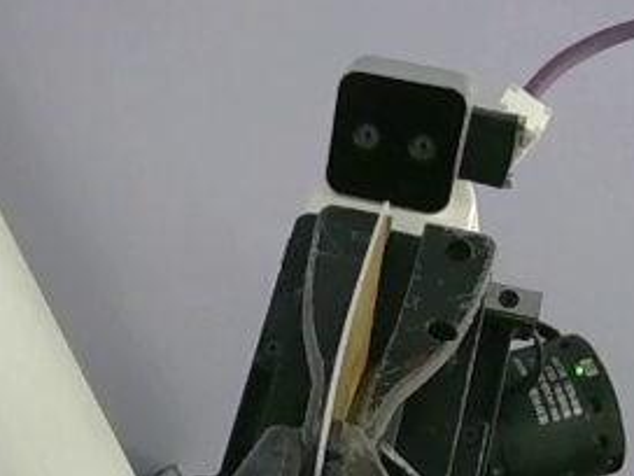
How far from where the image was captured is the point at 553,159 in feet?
2.375

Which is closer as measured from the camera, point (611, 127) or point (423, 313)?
point (423, 313)

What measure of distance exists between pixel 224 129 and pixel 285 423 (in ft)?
1.720

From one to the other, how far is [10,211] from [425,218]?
55.0 centimetres

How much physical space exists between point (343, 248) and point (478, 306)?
0.144 ft

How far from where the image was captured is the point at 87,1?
0.745 meters

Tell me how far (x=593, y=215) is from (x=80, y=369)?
423mm

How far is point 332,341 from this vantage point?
22.2 centimetres

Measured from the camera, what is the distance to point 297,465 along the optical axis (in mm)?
124

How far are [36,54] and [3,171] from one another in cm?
9.9

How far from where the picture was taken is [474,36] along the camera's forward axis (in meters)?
0.718

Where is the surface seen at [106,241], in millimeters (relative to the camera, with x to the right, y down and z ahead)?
(-176, 4, 763)

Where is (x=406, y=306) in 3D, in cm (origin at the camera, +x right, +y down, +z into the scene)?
(2.4, 1.9, 24.4)

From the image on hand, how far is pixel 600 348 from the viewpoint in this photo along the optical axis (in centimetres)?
74.9

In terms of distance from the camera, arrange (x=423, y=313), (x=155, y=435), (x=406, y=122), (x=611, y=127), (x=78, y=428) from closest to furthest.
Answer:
(x=423, y=313) < (x=406, y=122) < (x=78, y=428) < (x=611, y=127) < (x=155, y=435)

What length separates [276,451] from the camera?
0.127 m

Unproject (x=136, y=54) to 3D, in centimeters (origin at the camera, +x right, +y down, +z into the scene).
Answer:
(-14.5, -14.5, 74.5)

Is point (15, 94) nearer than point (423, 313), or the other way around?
point (423, 313)

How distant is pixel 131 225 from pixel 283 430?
635mm

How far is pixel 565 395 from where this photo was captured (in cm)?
32.6

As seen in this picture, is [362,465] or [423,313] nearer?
[362,465]

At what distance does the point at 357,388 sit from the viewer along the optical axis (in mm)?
206

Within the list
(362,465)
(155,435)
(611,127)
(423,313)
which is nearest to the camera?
(362,465)
